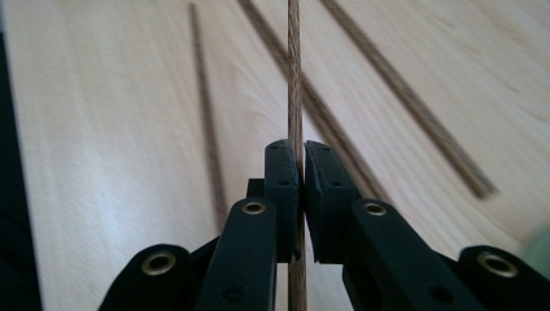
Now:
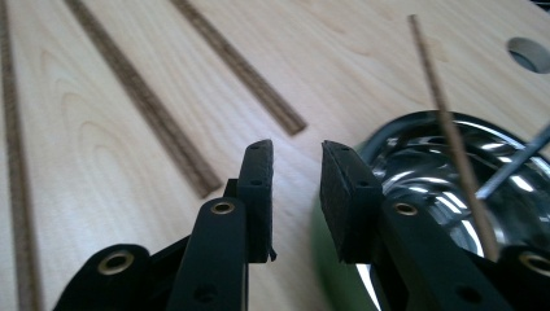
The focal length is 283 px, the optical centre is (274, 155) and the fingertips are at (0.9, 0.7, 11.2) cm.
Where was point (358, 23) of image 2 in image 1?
[531, 84]
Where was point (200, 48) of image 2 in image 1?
[378, 86]
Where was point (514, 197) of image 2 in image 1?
out of view
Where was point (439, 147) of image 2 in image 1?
out of view
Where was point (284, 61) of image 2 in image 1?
[461, 114]
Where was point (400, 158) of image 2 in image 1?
out of view
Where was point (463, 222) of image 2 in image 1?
out of view
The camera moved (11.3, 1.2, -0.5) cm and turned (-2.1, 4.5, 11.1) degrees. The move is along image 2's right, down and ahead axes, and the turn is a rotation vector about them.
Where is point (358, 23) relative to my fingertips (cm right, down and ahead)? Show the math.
Same point in image 1: (531, 84)
Lens distortion: small
With the camera's turn undone = (531, 84) rotated by (2.1, -4.5, -11.1) degrees = (478, 34)
Shift in x = 478 - 358 = 120 px
Pixels from centre = 478 - 274 = 204 px
Depth = (focal length * move right - pixels from centre * move ahead) / shift = (283 * 11.3 - 204 * (-0.5)) / 120 = (3197.9 - (-102)) / 120 = 3299.9 / 120 = 27.5 cm
Right of the camera = (x - centre x) * depth / focal length = (358 - 274) * 27.5 / 283 = 8.2 cm
Down from the camera = (y - centre y) * depth / focal length = (23 - 155) * 27.5 / 283 = -12.8 cm
From the fingertips = (right, down, depth) - fingertips = (8.2, -12.8, 27.5) - (0.9, 0.7, 11.2) = (7.3, -13.5, 16.3) cm
Between the fingers? no
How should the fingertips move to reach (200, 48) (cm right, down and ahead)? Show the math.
Same point in image 1: (378, 86)
Lens distortion: small
With the camera's turn undone = (378, 86) rotated by (2.1, -4.5, -11.1) degrees = (339, 60)
Shift in x = 339 - 200 = 139 px
Pixels from centre = 339 - 274 = 65 px
Depth = (focal length * move right - pixels from centre * move ahead) / shift = (283 * 11.3 - 65 * (-0.5)) / 139 = (3197.9 - (-32.5)) / 139 = 3230.4 / 139 = 23.2 cm
Right of the camera = (x - centre x) * depth / focal length = (200 - 274) * 23.2 / 283 = -6.1 cm
Down from the camera = (y - centre y) * depth / focal length = (48 - 155) * 23.2 / 283 = -8.8 cm
From the fingertips = (right, down, depth) - fingertips = (-6.1, -8.8, 23.2) - (0.9, 0.7, 11.2) = (-7.0, -9.5, 12.0) cm
Between the fingers? no
